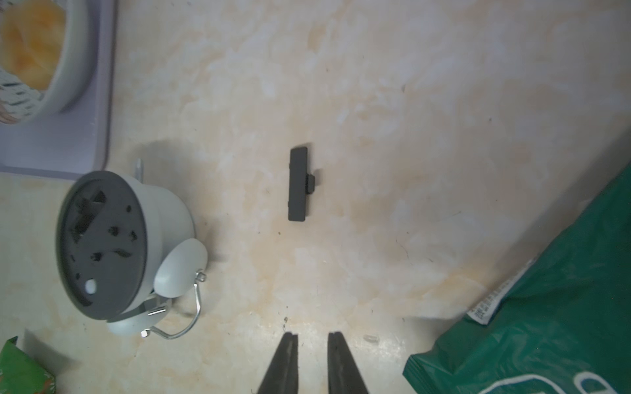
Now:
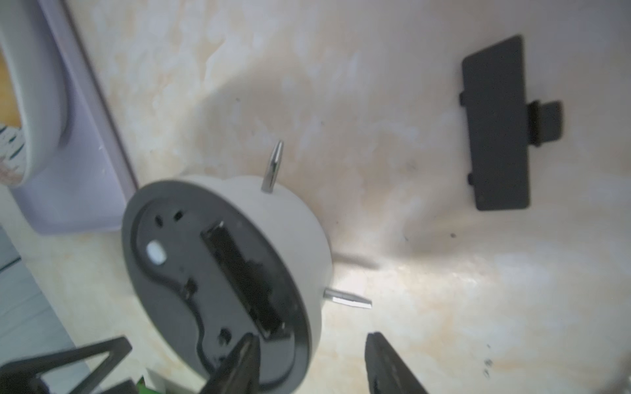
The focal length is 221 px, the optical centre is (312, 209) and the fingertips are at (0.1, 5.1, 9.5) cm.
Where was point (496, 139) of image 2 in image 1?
[296, 187]
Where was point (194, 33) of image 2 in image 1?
[185, 88]
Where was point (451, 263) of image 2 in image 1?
[276, 249]
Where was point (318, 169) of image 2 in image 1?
[225, 180]
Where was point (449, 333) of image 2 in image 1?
[270, 296]
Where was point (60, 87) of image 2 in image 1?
[84, 78]
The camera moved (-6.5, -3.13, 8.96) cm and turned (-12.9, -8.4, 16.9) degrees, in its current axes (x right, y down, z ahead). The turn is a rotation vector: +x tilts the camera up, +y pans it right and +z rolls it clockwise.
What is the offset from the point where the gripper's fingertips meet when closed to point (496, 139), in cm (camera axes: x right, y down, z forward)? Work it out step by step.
Same point in image 1: (296, 187)
Lens distortion: small
With the camera's turn undone = (296, 187) rotated by (12.9, 8.4, -16.9) degrees = (315, 137)
Disparity in x = 315 − 496 = -181 px
Pixels from centre = 315 − 312 = 3 px
Depth = (focal length × move right − pixels from centre × move ahead) / disparity = (221 × (-6.5) − 3 × 8.96) / (-181) = (-1436.5 − 26.88) / (-181) = -1463.38 / (-181) = 8.1 cm
Right of the camera ≈ 6.8 cm
Down from the camera ≈ -2.4 cm
From the fingertips = (right, down, depth) − fingertips = (6.8, -2.4, 8.1) − (0.1, 5.1, 9.5) = (6.7, -7.5, -1.4) cm
If I closed now, would that point be between the fingertips? no
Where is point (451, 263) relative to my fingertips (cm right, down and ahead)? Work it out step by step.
Same point in image 1: (276, 249)
Lens distortion: small
With the camera's turn undone = (276, 249) rotated by (12.9, 8.4, -16.9) degrees = (314, 203)
Disparity in x = 314 − 451 = -137 px
Pixels from centre = 314 − 312 = 2 px
Depth = (focal length × move right − pixels from centre × move ahead) / disparity = (221 × (-6.5) − 2 × 8.96) / (-137) = (-1436.5 − 17.92) / (-137) = -1454.42 / (-137) = 10.6 cm
Right of the camera ≈ 6.6 cm
Down from the camera ≈ 2.4 cm
From the fingertips = (right, down, depth) − fingertips = (6.6, 2.4, 10.6) − (0.1, 5.1, 9.5) = (6.5, -2.7, 1.1) cm
If I closed now, would that point be between the fingertips? no
